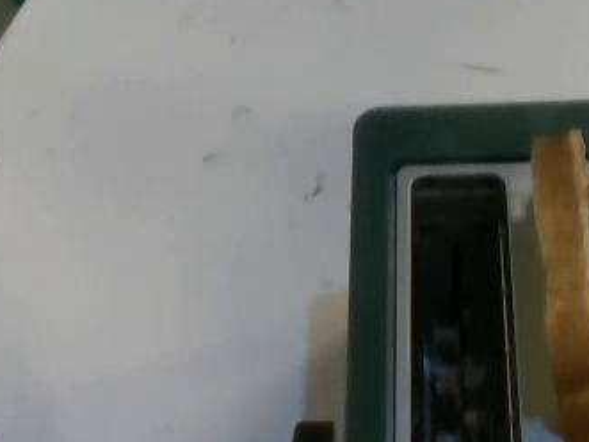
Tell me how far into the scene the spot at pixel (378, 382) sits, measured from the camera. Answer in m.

about 0.352 m

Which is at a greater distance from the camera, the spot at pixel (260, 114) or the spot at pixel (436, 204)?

the spot at pixel (260, 114)

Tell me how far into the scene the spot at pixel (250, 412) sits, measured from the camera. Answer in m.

about 0.525 m

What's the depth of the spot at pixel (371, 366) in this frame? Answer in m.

about 0.357 m

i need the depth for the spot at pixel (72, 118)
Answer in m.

about 0.653 m

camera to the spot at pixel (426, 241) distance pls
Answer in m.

about 0.427 m

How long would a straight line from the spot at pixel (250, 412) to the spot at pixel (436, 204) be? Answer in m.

about 0.172 m

